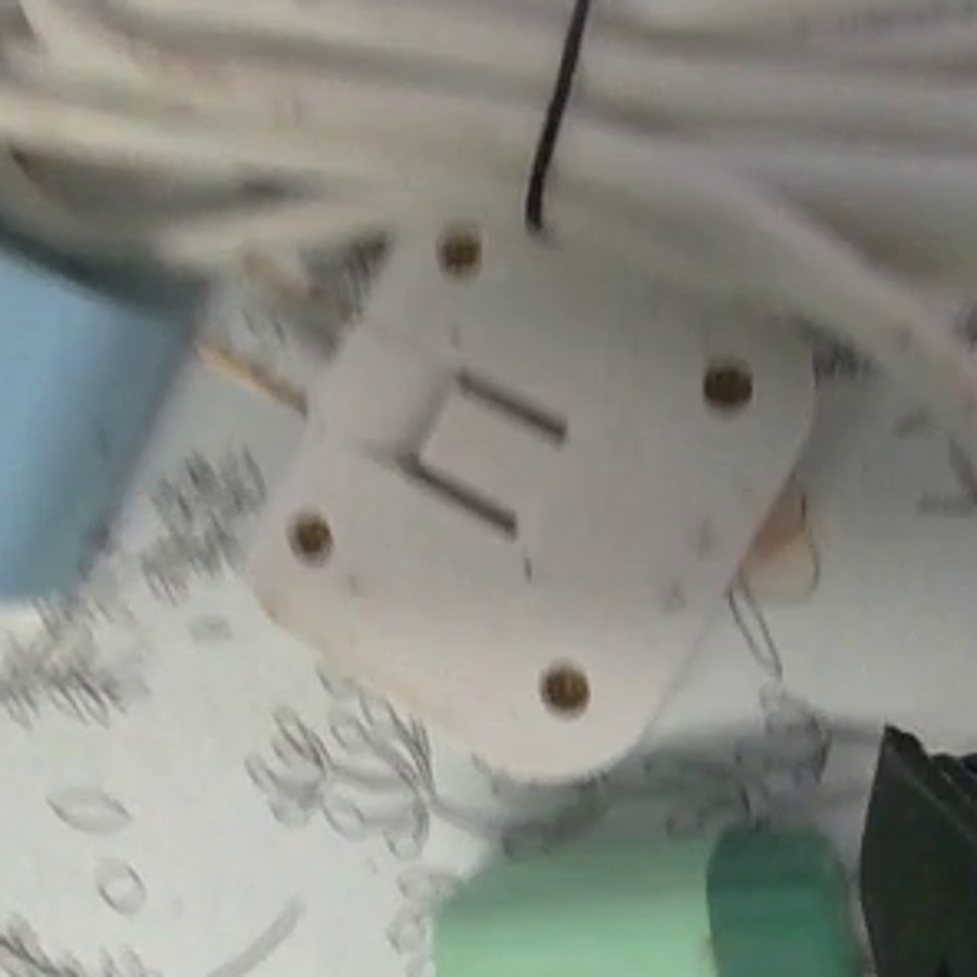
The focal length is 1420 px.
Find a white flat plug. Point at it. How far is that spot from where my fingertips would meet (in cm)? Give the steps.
Where the fingertips would meet: pixel (394, 850), depth ≈ 9.5 cm
White flat plug: pixel (513, 500), depth ≈ 16.9 cm
Ahead = object depth − fingertip depth = 16.9 − 9.5 = 7.4 cm
Right of the fingertips ≈ 1.6 cm
Down from the fingertips ≈ -1.6 cm
Distance = √(ahead² + right² + down²) = √(7.4² + 1.6² + (-1.6)²) = 7.7 cm
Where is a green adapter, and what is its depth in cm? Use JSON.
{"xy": [651, 972], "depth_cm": 14.9}
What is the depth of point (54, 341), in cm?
17.9
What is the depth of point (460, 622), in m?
0.170
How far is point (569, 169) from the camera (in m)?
0.149
